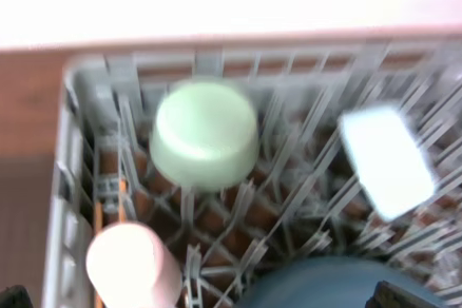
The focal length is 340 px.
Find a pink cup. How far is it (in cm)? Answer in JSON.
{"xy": [132, 265], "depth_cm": 25.0}
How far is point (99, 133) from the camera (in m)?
0.42
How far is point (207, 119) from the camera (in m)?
0.33
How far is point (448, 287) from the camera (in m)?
0.34
